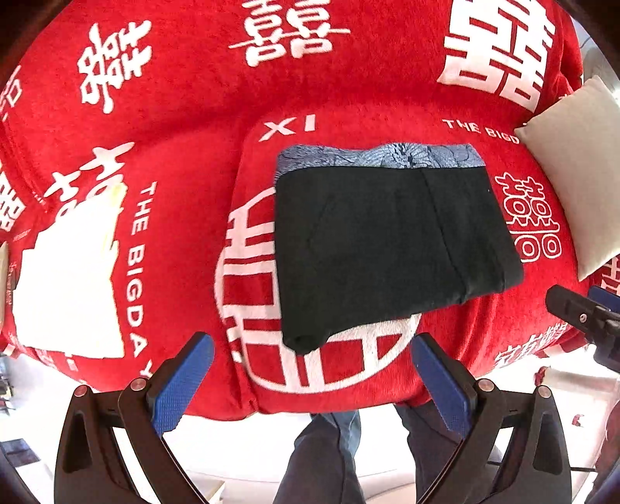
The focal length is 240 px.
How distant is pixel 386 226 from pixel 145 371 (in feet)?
1.26

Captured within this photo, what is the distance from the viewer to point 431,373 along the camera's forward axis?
86 millimetres

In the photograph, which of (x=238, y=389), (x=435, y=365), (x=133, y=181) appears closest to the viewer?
(x=435, y=365)

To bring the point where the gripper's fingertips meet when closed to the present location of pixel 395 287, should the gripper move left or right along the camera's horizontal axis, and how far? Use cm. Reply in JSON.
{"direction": "right", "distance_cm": 7.5}

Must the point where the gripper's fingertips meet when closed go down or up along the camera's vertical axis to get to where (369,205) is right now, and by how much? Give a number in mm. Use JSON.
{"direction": "up", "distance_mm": 92}

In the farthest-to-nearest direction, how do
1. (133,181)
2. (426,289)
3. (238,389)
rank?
(133,181), (238,389), (426,289)

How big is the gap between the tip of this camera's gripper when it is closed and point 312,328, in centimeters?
7.7

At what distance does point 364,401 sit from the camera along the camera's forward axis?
0.913 feet

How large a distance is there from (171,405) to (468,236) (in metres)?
0.28

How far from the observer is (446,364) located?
0.08 meters

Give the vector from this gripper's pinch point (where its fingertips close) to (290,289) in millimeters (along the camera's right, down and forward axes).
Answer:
(-19, -13, 82)

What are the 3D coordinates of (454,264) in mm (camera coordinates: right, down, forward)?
(141, 0, 207)

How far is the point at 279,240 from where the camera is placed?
223mm

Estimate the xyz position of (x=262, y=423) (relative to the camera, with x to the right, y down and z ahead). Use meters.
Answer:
(-0.174, 0.564, 0.698)

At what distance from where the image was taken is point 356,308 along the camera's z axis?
20.5 cm

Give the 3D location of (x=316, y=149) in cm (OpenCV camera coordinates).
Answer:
(0.5, -12.5, 23.9)

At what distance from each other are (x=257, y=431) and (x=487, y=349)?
783 millimetres

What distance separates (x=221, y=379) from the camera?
0.28 m

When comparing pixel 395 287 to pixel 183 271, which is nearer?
pixel 395 287

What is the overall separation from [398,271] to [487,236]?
11.9cm

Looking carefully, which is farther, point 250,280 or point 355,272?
point 250,280

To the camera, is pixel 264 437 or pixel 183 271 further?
pixel 264 437

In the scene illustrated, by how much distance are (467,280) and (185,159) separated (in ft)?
1.53

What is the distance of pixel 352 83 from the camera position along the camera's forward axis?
1.080ft

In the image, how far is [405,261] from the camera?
0.699 feet

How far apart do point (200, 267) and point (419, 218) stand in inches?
11.27

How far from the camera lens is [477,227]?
0.702 feet
